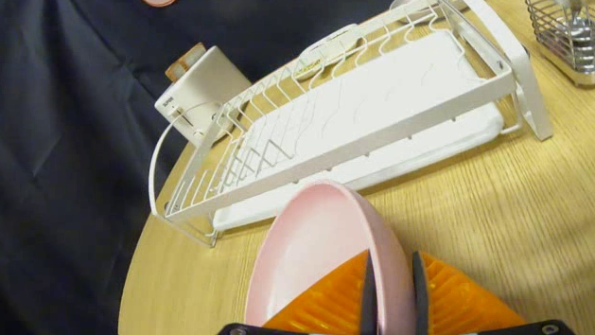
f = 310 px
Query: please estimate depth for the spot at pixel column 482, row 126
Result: Close to 213 mm.
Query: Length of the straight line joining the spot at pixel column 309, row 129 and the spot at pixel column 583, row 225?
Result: My estimate is 355 mm.
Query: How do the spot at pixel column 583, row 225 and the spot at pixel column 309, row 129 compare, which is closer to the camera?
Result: the spot at pixel column 583, row 225
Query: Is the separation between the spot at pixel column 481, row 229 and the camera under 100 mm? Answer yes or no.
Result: No
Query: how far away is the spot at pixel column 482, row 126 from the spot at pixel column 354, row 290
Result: Around 186 mm.
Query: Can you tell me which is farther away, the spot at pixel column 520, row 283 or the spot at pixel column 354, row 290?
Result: The spot at pixel column 520, row 283 sits farther back.
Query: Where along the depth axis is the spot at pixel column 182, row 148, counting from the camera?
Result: About 1045 mm from the camera.
